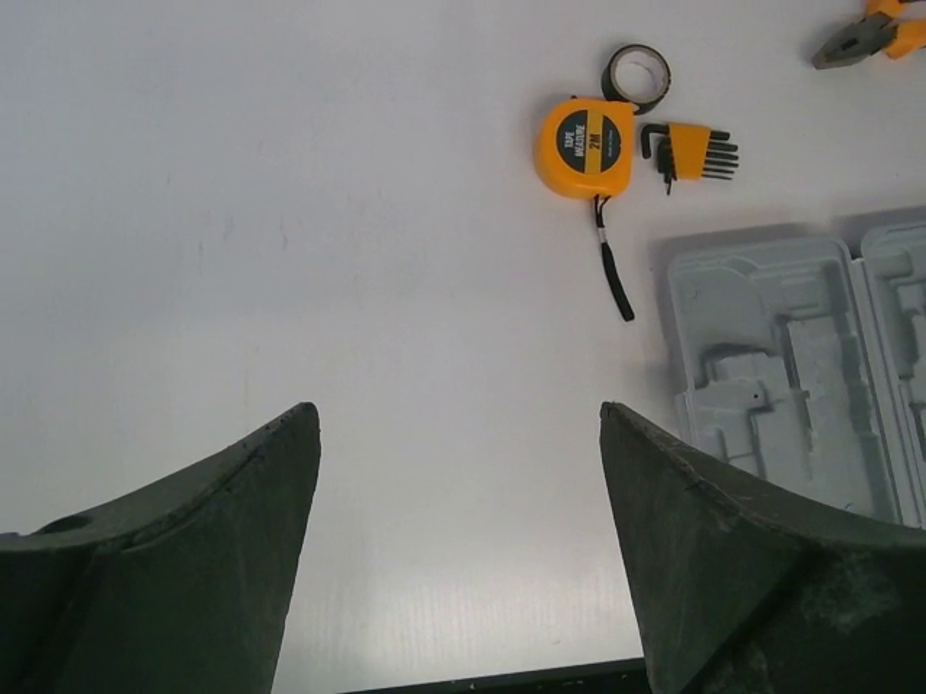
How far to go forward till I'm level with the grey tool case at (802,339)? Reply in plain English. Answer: Approximately 0.143 metres.
